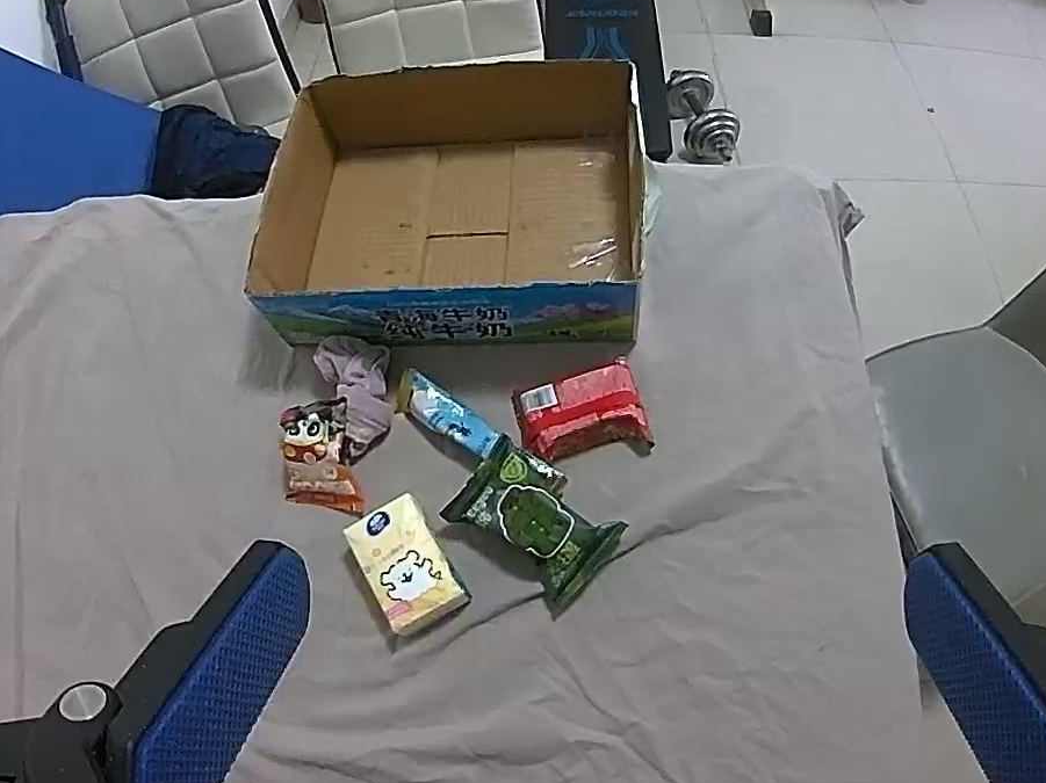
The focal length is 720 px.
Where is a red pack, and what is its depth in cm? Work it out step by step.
Position in the image: (584, 411)
Edges: (520, 440), (639, 401)
Size in the image = sqrt((639 - 520)^2 + (440 - 401)^2) = 125 px
Real size: about 10.0 cm
Distance = focal length * real size / size in the image = 720 * 10.0 / 125 = 57.6 cm
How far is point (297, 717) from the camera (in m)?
0.464
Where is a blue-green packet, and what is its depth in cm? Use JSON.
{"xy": [451, 422], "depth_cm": 57.3}
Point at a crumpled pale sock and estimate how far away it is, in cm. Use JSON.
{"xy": [360, 393], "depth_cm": 58.5}
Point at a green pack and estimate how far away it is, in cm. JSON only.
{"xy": [534, 521], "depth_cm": 53.0}
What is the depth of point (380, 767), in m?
0.449
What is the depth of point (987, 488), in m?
0.834
